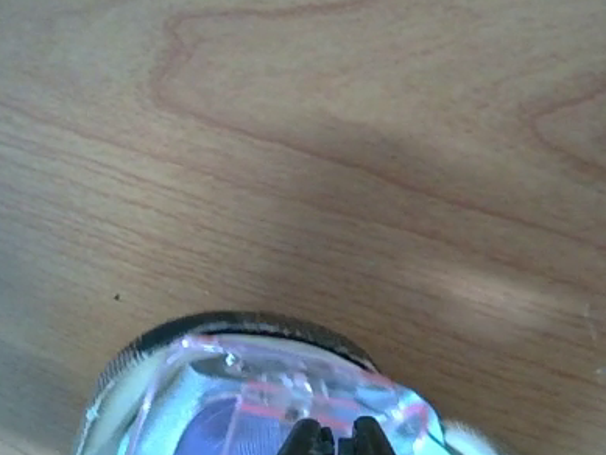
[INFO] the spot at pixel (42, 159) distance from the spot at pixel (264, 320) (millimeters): 85
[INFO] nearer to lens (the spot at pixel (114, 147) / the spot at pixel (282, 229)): spot at pixel (282, 229)
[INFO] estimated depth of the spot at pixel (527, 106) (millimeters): 114
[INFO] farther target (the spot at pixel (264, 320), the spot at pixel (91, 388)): spot at pixel (91, 388)
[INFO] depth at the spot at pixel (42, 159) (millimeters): 178
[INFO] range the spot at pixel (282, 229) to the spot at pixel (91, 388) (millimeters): 81
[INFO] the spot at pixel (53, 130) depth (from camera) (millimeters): 174
